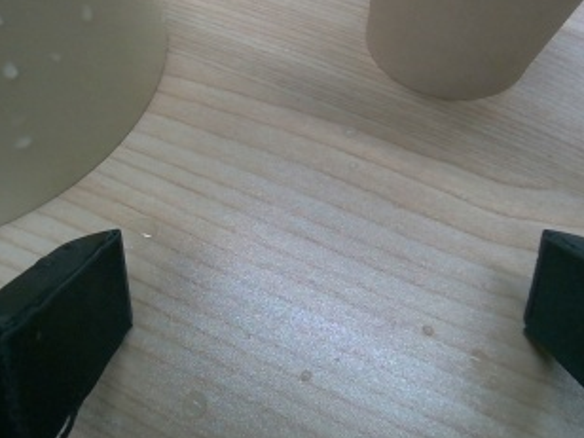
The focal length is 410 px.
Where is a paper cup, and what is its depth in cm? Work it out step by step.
Position in the image: (463, 38)
Edges: (366, 45), (545, 45)
Size in the image = 545 − 366 = 179 px
True size ≈ 5.0 cm
Distance = focal length × true size ÷ size in the image = 410 × 5.0 ÷ 179 = 11.5 cm
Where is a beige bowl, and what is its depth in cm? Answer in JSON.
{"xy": [4, 105], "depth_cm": 8.3}
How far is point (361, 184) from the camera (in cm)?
11.3
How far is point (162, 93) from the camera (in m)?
0.13
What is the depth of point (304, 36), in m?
0.14
